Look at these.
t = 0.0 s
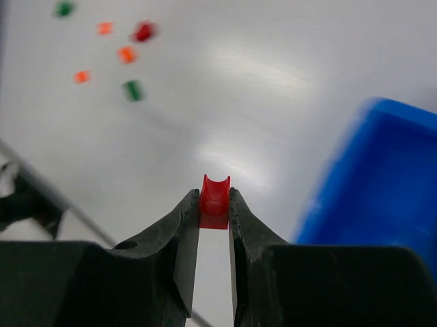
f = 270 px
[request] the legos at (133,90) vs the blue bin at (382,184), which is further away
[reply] The legos.
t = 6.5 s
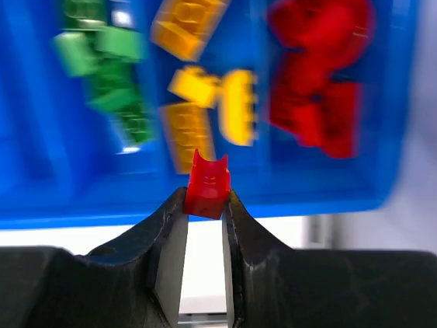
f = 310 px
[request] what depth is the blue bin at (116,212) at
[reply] 238 millimetres.
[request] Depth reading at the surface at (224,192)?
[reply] 130 millimetres.
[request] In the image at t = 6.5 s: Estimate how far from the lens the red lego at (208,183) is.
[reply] 133 millimetres.
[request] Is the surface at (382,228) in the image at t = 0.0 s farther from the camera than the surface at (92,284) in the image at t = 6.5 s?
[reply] Yep.
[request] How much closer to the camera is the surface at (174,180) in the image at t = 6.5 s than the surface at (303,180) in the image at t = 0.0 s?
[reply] 57 millimetres.
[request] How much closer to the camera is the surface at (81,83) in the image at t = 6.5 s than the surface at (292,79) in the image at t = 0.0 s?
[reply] 53 millimetres.
